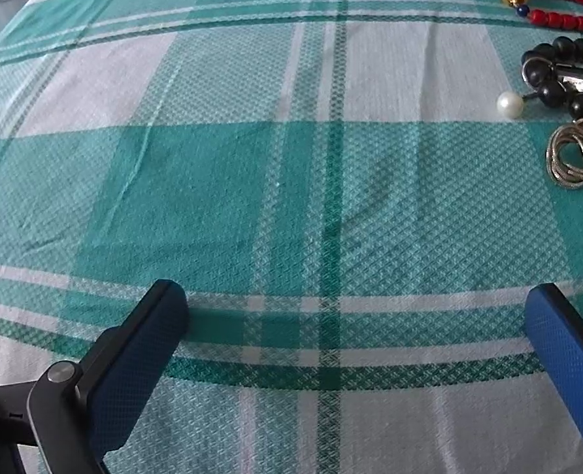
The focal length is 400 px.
How long would a straight line from pixel column 162, row 398 to pixel column 503, row 287 be?
(1) 0.5 inches (2) 1.0 inches (3) 2.0 inches (4) 4.2 inches

4

How long would a straight line from pixel column 193, row 192 to pixel column 501, row 61 be?
(1) 6.0 inches (2) 1.7 inches (3) 4.0 inches (4) 2.6 inches

1

How long would a straight line from pixel column 358, row 93 to pixel column 349, row 185 be?
(1) 1.2 inches (2) 1.9 inches (3) 3.1 inches

2

I need to know which of pixel column 349, row 185 and pixel column 503, row 287 is farther from the camera.
(1) pixel column 349, row 185 (2) pixel column 503, row 287

1

How far into the scene is pixel column 193, row 192, counting from the camera?
(1) 10.8 inches (2) 20.8 inches (3) 39.8 inches (4) 5.6 inches

4

Is pixel column 358, row 93 nearer to the camera than pixel column 186, row 275, or the other way round?
(1) pixel column 358, row 93 (2) pixel column 186, row 275

2

what depth is pixel column 501, row 61 at
(1) 3.4 inches (2) 0.9 inches (3) 1.8 inches (4) 6.4 inches

4

